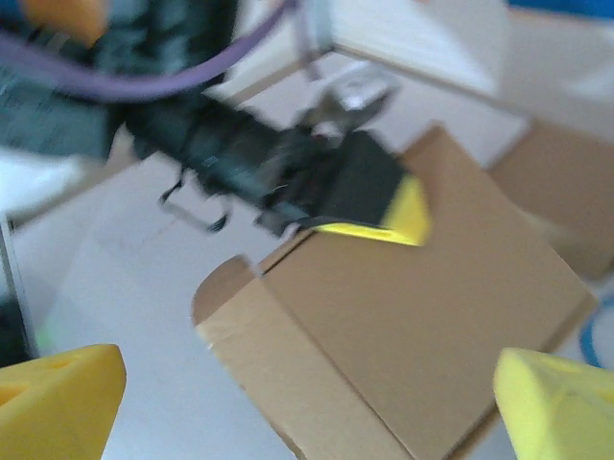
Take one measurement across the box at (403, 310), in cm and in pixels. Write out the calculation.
True size: about 19.7 cm
Endpoints: (267, 419), (521, 216)
Size in the image = sqrt((521 - 267)^2 + (419 - 216)^2) = 325 px
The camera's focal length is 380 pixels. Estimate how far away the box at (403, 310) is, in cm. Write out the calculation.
Depth = focal length * true size / size in the image = 380 * 19.7 / 325 = 23.0 cm
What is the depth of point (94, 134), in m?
0.214
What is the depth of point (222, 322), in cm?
21.2
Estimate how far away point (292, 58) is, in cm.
85.0
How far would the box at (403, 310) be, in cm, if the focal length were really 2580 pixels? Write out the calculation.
Depth = focal length * true size / size in the image = 2580 * 19.7 / 325 = 156.4 cm
